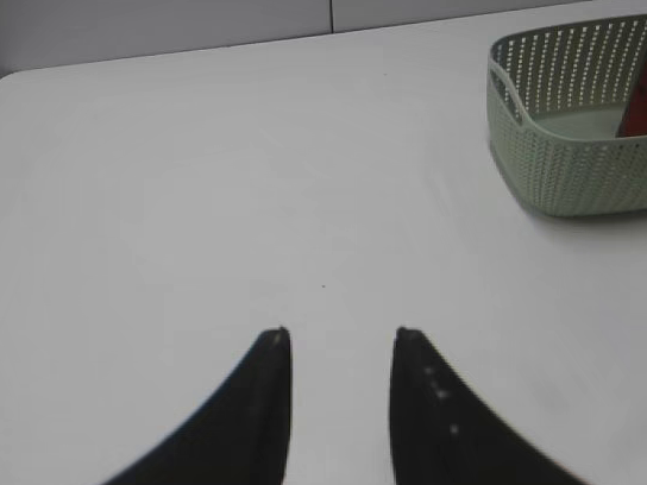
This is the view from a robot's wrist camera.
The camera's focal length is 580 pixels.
Seen from the camera, pixel 492,275 lies at a depth of 414 mm.
Measured point to point, pixel 268,224 and the basket at 564,176 are 218 mm apart.
Pixel 420,193 lies at a distance from pixel 280,172 of about 121 mm.
Comparing pixel 379,101 with the basket at 564,176, the nearer to the camera is the basket at 564,176.
Taking depth into account, pixel 262,284 and pixel 492,275 are 163 mm apart.
Pixel 262,284 sits 417 mm from the camera.
The distance between the camera and pixel 268,224 comes out to 457 mm.
